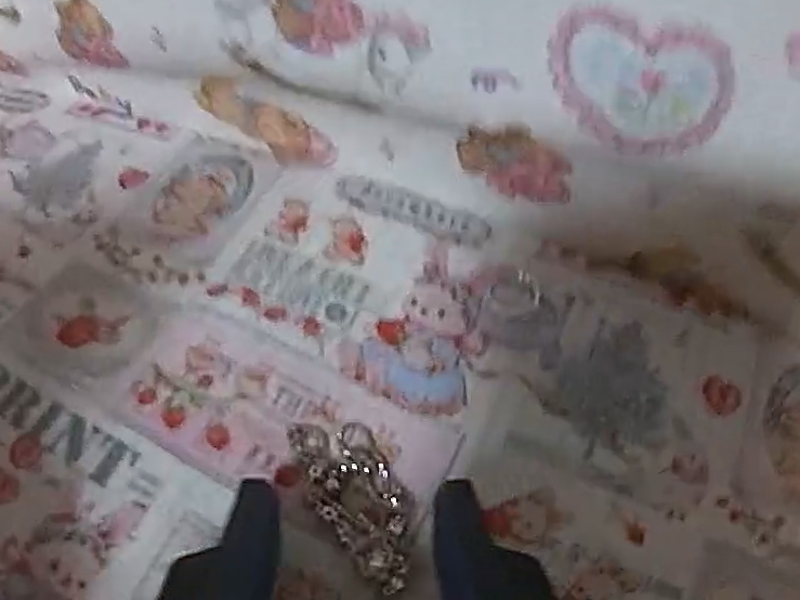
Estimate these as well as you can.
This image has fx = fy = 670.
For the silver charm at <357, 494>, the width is 0.02 m.
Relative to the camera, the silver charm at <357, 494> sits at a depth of 0.13 m.
